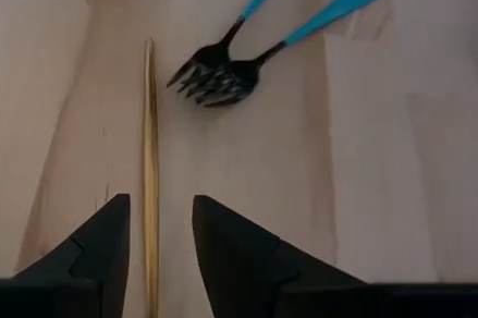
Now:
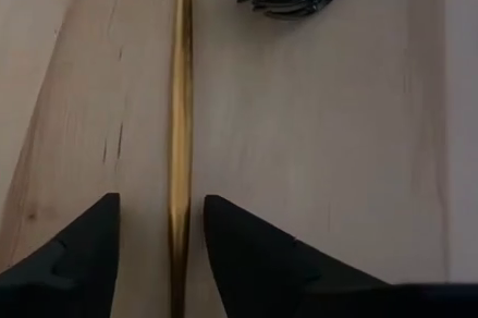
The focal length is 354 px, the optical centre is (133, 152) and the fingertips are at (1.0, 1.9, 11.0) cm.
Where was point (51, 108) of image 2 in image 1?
[55, 171]
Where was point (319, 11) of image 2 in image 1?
[243, 100]
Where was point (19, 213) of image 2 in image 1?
[32, 251]
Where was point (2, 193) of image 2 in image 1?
[20, 236]
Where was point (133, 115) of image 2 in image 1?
[115, 178]
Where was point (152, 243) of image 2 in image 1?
[133, 274]
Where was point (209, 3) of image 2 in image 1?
[167, 99]
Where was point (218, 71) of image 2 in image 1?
[174, 149]
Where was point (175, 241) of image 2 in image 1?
[149, 273]
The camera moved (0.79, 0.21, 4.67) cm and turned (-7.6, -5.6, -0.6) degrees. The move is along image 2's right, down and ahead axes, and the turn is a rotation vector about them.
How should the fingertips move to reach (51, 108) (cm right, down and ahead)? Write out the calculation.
Same point in image 1: (55, 171)
Lens distortion: small
Corrected for the turn = (55, 171) rotated by (7.6, 5.6, 0.6) degrees = (91, 123)
Parallax in x = 91 − 51 = 40 px
Pixels from centre = 91 − 133 = -42 px
Depth = (focal length × move right − pixels from centre × move ahead) ÷ parallax = (354 × 0.79 − (-42) × 4.67) ÷ 40 = (279.66 − (-196.14)) ÷ 40 = 475.8 ÷ 40 = 11.9 cm
Right of the camera = (x − centre x) × depth ÷ focal length = (51 − 133) × 11.9 ÷ 354 = -2.8 cm
Down from the camera = (y − centre y) × depth ÷ focal length = (108 − 152) × 11.9 ÷ 354 = -1.5 cm
Offset = (right, down, depth) − fingertips = (-2.8, -1.5, 11.9) − (1.0, 1.9, 11.0) = (-3.8, -3.4, 0.9) cm
Between the fingers? no
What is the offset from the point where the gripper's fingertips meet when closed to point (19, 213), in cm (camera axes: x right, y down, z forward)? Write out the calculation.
Same point in image 1: (32, 251)
Lens distortion: small
Corrected for the turn = (32, 251) rotated by (7.6, 5.6, 0.6) degrees = (70, 199)
Parallax in x = 70 − 19 = 51 px
Pixels from centre = 70 − 133 = -63 px
Depth = (focal length × move right − pixels from centre × move ahead) ÷ parallax = (354 × 0.79 − (-63) × 4.67) ÷ 51 = (279.66 − (-294.21)) ÷ 51 = 573.87 ÷ 51 = 11.3 cm
Right of the camera = (x − centre x) × depth ÷ focal length = (19 − 133) × 11.3 ÷ 354 = -3.6 cm
Down from the camera = (y − centre y) × depth ÷ focal length = (213 − 152) × 11.3 ÷ 354 = 1.9 cm
Offset = (right, down, depth) − fingertips = (-3.6, 1.9, 11.3) − (1.0, 1.9, 11.0) = (-4.6, 0.0, 0.3) cm
Between the fingers? maybe
